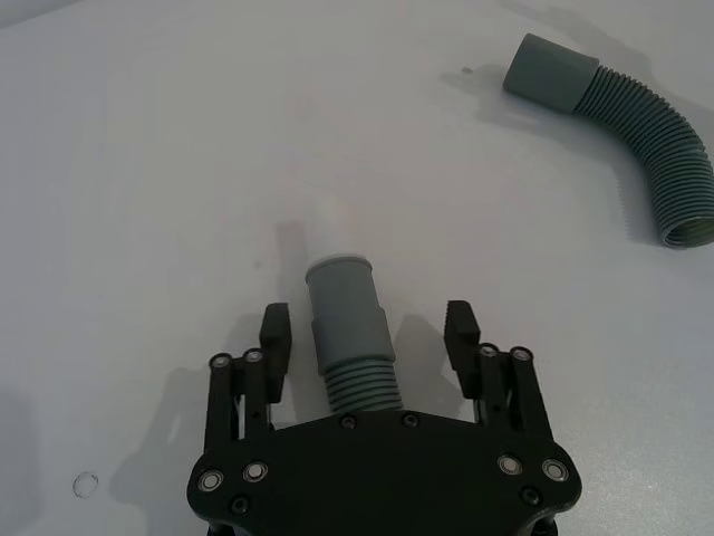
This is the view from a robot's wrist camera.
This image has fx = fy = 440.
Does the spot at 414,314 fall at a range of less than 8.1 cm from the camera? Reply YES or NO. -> NO
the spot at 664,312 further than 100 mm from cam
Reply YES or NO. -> YES
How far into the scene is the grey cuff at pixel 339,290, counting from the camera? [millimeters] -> 156
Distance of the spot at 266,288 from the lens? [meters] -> 0.168
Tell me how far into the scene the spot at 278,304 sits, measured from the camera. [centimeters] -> 16.1
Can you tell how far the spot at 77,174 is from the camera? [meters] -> 0.180
